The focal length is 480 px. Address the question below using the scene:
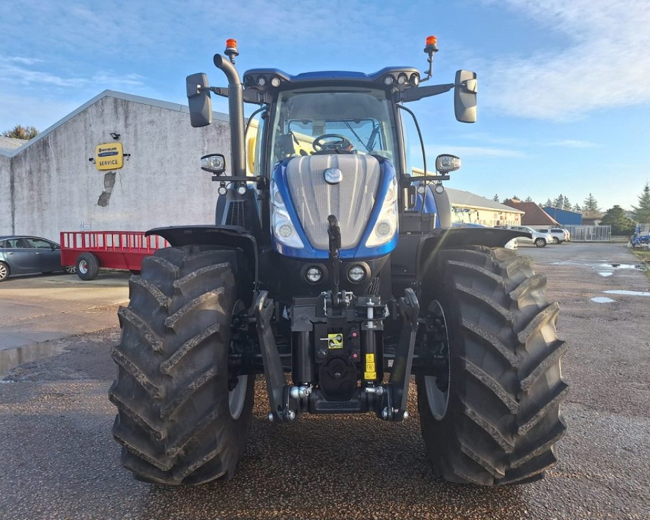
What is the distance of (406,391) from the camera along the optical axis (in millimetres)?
2480

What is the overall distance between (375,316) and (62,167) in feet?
68.4

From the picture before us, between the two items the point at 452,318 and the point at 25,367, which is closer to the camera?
the point at 452,318

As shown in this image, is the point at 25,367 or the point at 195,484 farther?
the point at 25,367

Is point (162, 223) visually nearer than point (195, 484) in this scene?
No

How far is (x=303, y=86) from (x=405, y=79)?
82 cm

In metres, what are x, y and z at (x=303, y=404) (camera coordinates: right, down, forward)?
(-0.11, 0.77, 2.58)

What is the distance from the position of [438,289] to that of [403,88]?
184 centimetres

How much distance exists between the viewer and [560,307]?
9.49m

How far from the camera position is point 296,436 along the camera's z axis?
3545mm

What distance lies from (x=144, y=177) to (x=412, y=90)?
15.5 meters

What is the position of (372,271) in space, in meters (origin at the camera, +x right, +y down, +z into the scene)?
(0.28, 0.07, 2.85)

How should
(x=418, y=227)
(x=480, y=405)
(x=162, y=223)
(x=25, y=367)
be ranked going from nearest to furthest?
1. (x=480, y=405)
2. (x=418, y=227)
3. (x=25, y=367)
4. (x=162, y=223)

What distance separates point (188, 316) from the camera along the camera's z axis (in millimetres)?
2502

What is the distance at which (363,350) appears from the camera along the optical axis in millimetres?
2621

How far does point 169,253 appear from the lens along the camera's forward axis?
2.86 meters

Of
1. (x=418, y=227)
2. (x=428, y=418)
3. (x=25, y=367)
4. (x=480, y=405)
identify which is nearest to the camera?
(x=480, y=405)

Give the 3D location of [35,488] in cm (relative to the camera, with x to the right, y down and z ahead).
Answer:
(-173, 136, 289)

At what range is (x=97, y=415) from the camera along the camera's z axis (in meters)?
4.04

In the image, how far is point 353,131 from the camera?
403cm

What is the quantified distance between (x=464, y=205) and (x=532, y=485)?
46.9m

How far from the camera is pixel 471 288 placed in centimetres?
258

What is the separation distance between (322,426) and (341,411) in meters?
1.26
